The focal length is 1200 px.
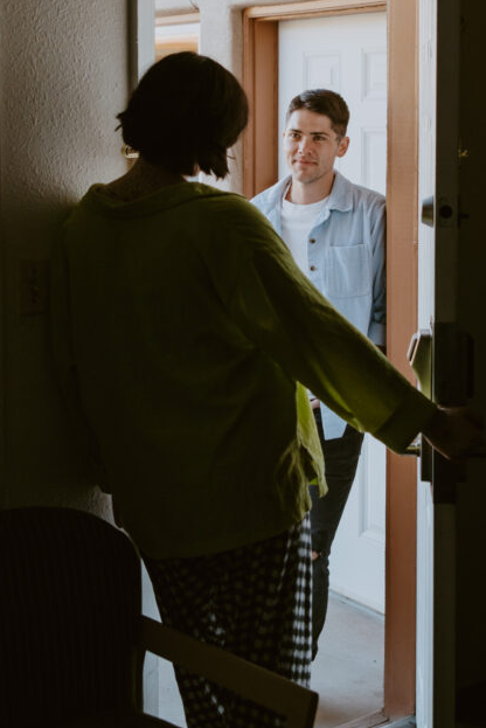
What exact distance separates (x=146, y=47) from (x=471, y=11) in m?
1.02

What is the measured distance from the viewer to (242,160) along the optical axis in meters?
4.08

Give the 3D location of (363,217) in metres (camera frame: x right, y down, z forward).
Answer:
(0.32, -0.39, 3.16)

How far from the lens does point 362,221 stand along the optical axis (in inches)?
124

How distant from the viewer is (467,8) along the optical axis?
2.93 metres

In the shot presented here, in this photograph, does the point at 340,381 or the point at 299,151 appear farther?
the point at 299,151

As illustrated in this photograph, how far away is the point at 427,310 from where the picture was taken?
94.8 inches

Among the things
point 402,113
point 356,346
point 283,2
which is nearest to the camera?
point 356,346

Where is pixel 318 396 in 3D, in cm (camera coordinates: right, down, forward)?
(13, 5, 201)

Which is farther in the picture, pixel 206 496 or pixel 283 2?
pixel 283 2

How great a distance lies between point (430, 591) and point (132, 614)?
583 mm

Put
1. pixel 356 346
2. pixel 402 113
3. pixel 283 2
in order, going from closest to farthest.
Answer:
pixel 356 346 < pixel 402 113 < pixel 283 2

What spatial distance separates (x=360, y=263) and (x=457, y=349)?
3.26ft

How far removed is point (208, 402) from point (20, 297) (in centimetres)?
44

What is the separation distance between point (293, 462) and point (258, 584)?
0.22m

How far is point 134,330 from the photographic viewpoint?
79.0 inches

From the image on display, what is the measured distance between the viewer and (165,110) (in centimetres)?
200

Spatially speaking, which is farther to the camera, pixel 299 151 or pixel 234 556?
pixel 299 151

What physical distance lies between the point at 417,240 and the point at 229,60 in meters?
1.46

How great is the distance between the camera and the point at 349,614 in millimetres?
3902

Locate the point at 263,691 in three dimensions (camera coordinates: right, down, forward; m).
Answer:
(0.03, 0.49, 1.83)

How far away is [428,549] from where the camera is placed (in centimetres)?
237

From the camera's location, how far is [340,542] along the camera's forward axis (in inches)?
157
